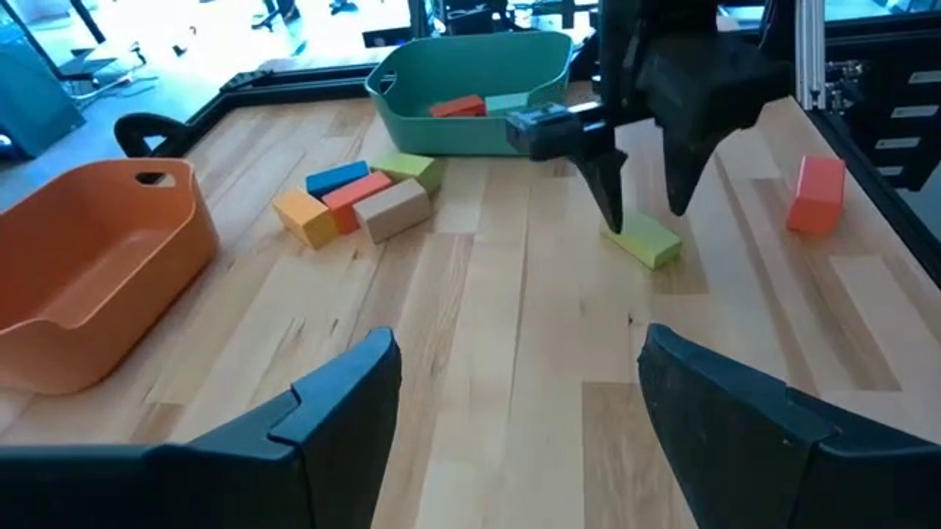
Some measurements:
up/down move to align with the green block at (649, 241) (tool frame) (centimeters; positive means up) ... -5.0
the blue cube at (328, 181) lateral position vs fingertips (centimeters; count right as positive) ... -15.2
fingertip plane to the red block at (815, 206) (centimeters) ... 25.0
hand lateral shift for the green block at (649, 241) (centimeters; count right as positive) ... 12.4
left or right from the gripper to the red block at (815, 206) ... right
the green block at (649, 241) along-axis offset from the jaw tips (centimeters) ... 25.7
